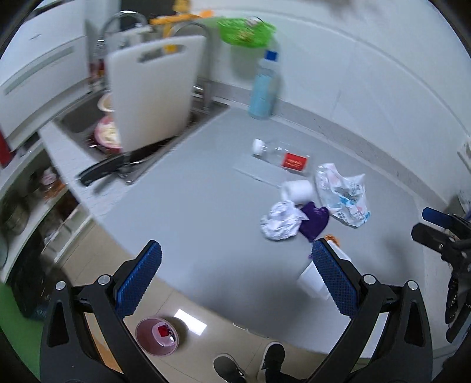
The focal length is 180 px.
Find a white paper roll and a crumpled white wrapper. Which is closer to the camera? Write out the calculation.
White paper roll: at (297, 190), depth: about 29.2 cm
Crumpled white wrapper: at (279, 221), depth: about 24.9 cm
Compare the depths: 24.9 < 29.2
Closer: crumpled white wrapper
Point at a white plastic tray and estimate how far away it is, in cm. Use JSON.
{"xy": [311, 280], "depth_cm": 23.3}
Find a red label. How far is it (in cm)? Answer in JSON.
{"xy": [295, 162], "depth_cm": 34.3}
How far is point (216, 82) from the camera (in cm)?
54.9
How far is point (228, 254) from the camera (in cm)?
25.0
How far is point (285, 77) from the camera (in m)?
0.446
